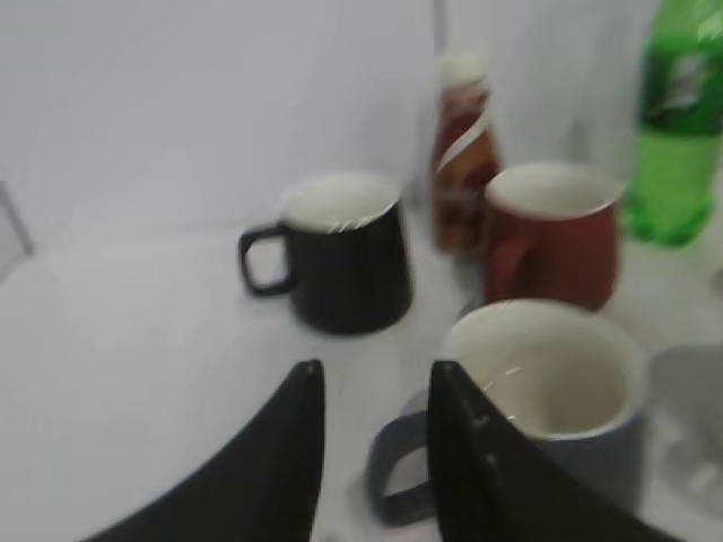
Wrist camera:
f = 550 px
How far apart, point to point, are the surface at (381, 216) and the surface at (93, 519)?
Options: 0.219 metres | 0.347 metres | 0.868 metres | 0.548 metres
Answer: 0.219 metres
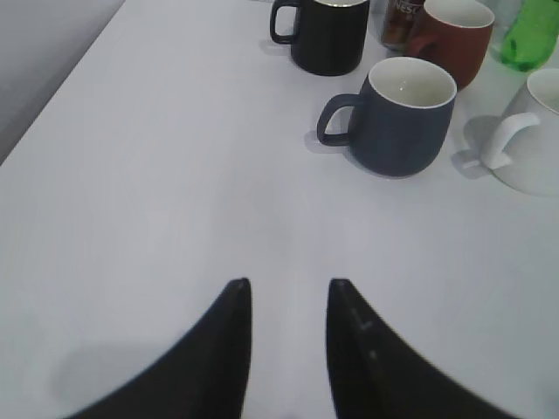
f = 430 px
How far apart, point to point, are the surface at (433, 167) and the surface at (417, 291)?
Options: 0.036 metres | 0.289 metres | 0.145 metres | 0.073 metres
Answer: 0.145 metres
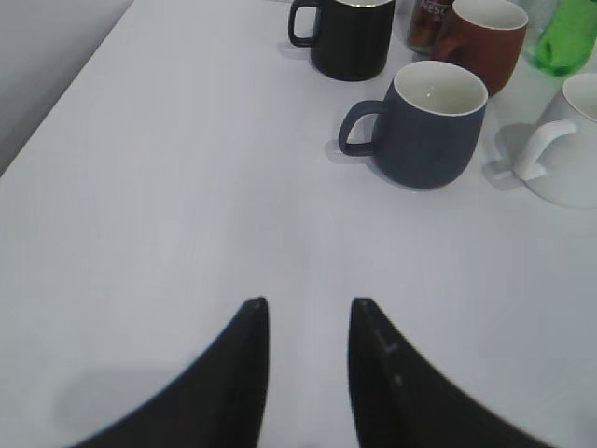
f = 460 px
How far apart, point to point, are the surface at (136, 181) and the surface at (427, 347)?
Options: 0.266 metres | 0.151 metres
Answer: 0.266 metres
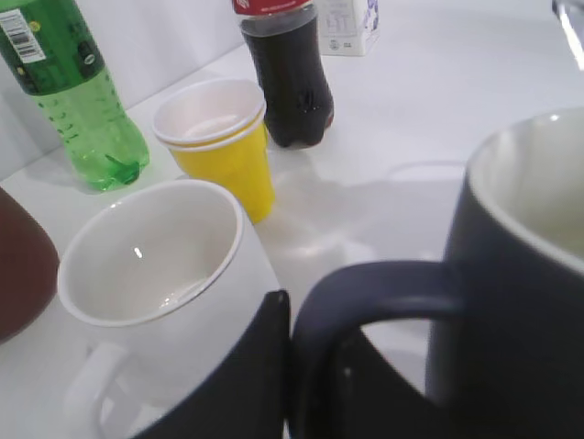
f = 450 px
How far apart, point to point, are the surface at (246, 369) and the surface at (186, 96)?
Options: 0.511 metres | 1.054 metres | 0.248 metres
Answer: 0.248 metres
